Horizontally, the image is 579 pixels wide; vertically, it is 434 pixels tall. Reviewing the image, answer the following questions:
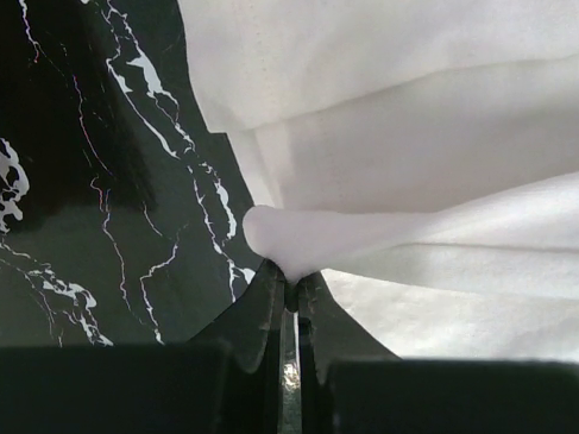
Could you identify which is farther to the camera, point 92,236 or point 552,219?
point 92,236

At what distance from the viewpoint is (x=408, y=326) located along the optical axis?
170 mm

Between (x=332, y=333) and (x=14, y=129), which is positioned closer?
(x=332, y=333)

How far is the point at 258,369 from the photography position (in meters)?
0.04

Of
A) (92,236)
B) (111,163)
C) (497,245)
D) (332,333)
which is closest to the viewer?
(332,333)

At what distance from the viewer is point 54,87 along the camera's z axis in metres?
0.18

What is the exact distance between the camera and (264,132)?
0.532 ft

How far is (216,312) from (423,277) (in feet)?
0.36

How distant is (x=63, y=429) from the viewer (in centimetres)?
3.1

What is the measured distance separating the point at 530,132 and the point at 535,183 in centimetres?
1.5

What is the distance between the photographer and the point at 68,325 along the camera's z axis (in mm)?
259

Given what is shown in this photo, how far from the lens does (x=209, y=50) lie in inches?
6.13

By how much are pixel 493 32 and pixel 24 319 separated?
27.4 centimetres

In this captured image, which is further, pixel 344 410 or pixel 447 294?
pixel 447 294

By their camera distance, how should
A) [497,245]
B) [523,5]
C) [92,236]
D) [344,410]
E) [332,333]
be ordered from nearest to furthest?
[344,410] → [332,333] → [523,5] → [497,245] → [92,236]

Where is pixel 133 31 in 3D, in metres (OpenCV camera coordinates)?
(-0.055, -0.066, 0.164)

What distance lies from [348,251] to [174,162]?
0.09 m

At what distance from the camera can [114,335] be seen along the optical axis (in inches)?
9.98

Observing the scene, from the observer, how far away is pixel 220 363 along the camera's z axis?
1.42 inches

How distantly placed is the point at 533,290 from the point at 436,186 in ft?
0.16

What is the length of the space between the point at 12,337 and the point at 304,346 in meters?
0.26

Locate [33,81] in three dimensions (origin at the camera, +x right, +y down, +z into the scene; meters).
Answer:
(-0.102, -0.054, 0.186)

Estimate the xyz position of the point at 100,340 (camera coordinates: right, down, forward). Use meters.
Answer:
(-0.105, 0.068, 0.259)
